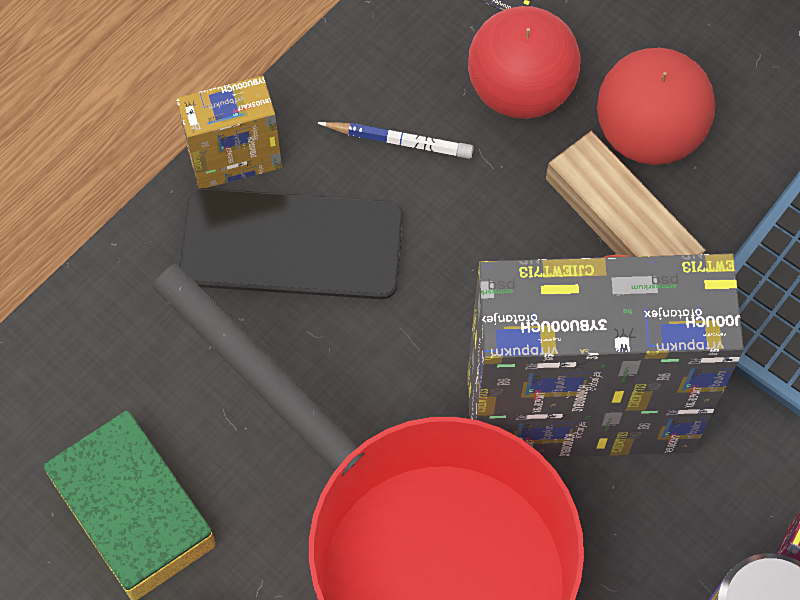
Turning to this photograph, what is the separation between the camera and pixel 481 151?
4.487 feet

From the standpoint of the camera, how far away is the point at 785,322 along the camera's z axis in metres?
1.304

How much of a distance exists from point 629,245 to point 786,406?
15.5 cm

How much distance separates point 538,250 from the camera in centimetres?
133.9

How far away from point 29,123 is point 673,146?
3.289ft

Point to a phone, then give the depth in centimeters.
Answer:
[292, 243], 133.1 centimeters

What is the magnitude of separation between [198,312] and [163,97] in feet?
3.164

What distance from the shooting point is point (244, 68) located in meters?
2.132

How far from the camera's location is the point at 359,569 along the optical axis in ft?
4.097

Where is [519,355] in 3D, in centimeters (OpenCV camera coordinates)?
(6.9, 3.2, 109.1)

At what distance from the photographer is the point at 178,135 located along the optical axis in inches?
82.69

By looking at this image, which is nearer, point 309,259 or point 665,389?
point 665,389

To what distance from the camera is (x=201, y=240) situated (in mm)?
1332

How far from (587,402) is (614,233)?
182 mm

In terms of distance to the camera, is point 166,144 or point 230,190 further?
point 166,144

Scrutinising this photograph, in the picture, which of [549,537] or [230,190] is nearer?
[549,537]

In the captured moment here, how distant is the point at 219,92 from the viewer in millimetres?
1289

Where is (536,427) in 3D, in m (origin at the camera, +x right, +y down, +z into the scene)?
(0.088, 0.083, 1.218)

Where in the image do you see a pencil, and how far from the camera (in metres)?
(403, 139), 1.361 metres
